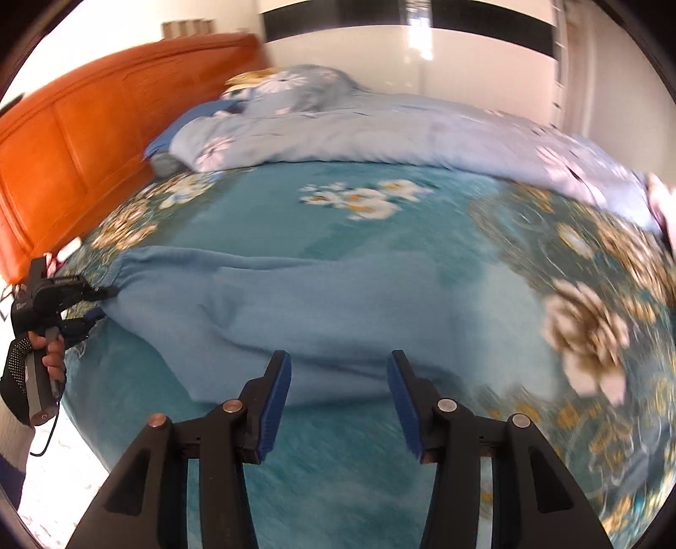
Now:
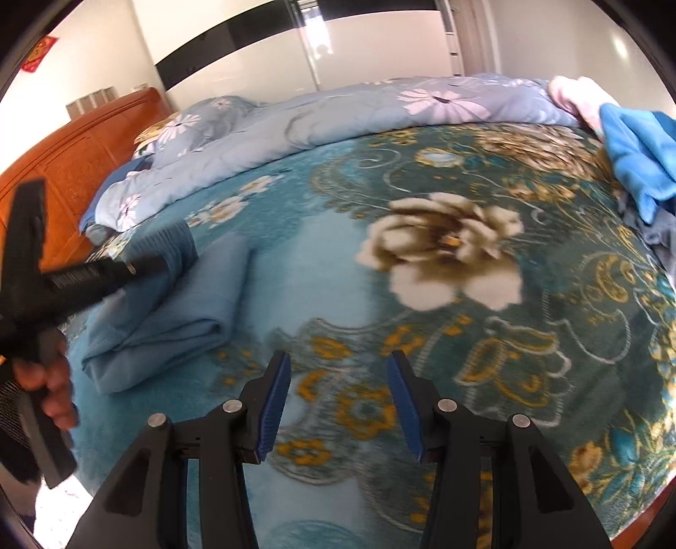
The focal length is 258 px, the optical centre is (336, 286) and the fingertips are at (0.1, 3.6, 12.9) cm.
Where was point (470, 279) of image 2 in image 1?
[602, 375]
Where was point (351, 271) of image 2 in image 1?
[539, 344]
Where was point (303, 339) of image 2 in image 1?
[510, 402]
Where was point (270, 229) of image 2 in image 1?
[445, 258]
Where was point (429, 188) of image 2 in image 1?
[575, 276]
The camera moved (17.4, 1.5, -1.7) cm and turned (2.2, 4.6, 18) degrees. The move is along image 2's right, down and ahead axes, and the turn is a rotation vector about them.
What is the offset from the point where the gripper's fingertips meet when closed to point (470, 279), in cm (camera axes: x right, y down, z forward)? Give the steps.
Same point in image 1: (602, 375)
Lens distortion: too large to triangulate
Estimated depth ≈ 17.3 cm
Right of the camera ≈ 9.9 cm
Down from the camera ≈ -0.6 cm
Offset = (right, down, depth) - fingertips = (9.9, -0.6, 17.3) - (0.1, 3.6, 12.9) = (9.8, -4.2, 4.4) cm
Between the fingers? no
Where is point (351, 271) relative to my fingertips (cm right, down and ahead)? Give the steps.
Same point in image 1: (539, 344)
Lens distortion: too large to triangulate
Estimated depth ≈ 21.5 cm
Right of the camera = (x - centre x) × depth / focal length = (351 - 336) × 21.5 / 258 = 1.2 cm
Down from the camera = (y - centre y) × depth / focal length = (271 - 286) × 21.5 / 258 = -1.2 cm
Offset = (right, down, depth) - fingertips = (1.2, -1.2, 21.5) - (0.1, 3.6, 12.9) = (1.1, -4.8, 8.6) cm
Between the fingers? no
